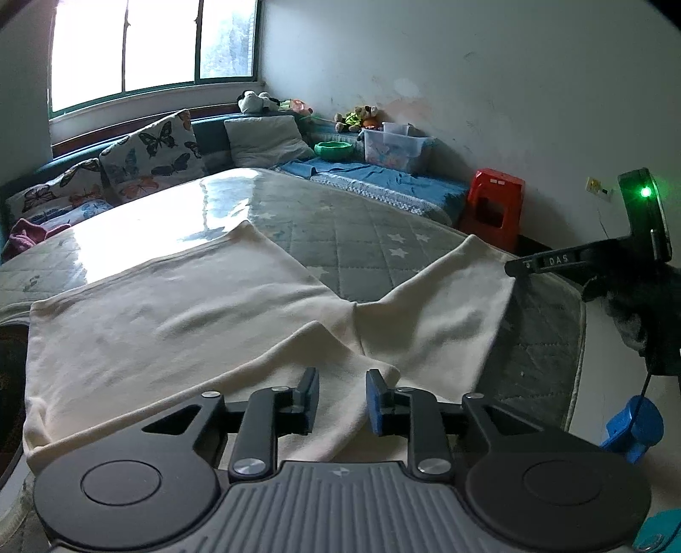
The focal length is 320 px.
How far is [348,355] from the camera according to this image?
202mm

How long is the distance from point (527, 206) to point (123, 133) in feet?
9.05

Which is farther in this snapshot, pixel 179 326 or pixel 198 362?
pixel 179 326

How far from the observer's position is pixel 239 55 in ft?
7.42

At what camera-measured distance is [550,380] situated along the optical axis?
0.672ft

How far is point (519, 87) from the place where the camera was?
134.2cm

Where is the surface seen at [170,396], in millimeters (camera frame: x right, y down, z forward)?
(-111, 60, 172)

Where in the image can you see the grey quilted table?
(383,238)

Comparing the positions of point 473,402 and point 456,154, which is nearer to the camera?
point 473,402

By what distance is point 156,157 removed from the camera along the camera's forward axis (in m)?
1.43

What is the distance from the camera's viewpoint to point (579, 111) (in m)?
1.17

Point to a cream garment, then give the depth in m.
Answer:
(170, 314), 0.232 m

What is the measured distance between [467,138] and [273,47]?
81.93 inches

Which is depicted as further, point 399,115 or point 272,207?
point 399,115

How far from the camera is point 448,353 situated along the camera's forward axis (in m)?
0.22

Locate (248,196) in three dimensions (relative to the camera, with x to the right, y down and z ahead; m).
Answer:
(-0.158, -0.173, 0.484)

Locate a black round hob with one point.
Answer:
(9,361)

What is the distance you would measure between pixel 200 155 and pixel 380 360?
2.04 m

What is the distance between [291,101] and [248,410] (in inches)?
109.92

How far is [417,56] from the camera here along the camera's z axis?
1.62m
